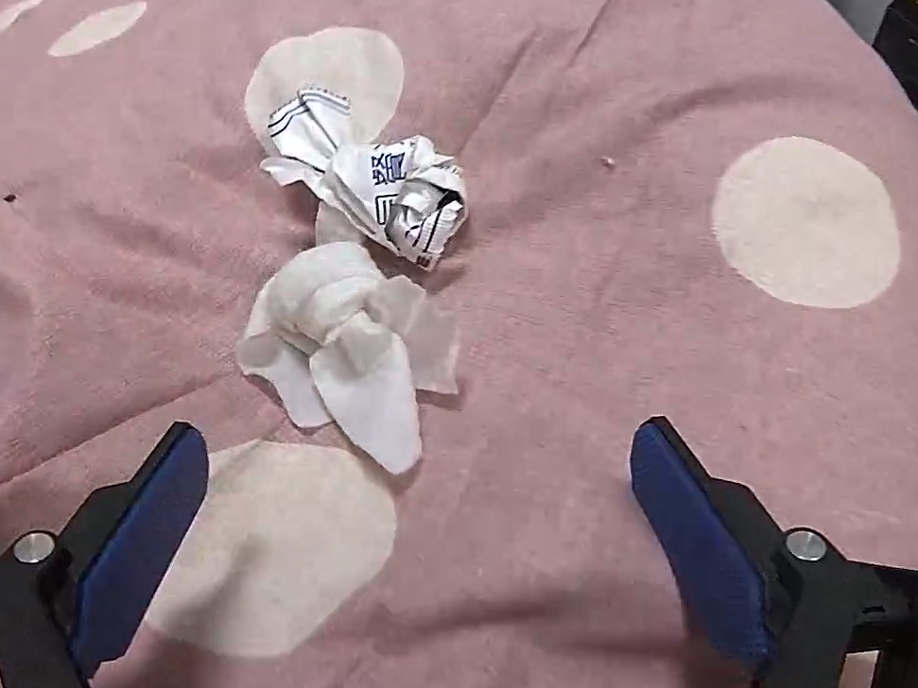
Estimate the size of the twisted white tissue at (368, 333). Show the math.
True size: about 5.4 cm
Endpoints: (300, 428), (408, 280)
Size in pixels = sqrt((408 - 300)^2 + (428 - 280)^2) = 183 px
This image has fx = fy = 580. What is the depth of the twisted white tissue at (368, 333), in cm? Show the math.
Distance from the camera = focal length * true size / size in pixels = 580 * 5.4 / 183 = 17.1 cm
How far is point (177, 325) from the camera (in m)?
0.19
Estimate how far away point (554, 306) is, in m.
0.18
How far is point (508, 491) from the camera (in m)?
0.12
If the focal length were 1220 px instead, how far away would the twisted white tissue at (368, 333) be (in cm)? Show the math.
Distance from the camera = focal length * true size / size in pixels = 1220 * 5.4 / 183 = 36.0 cm
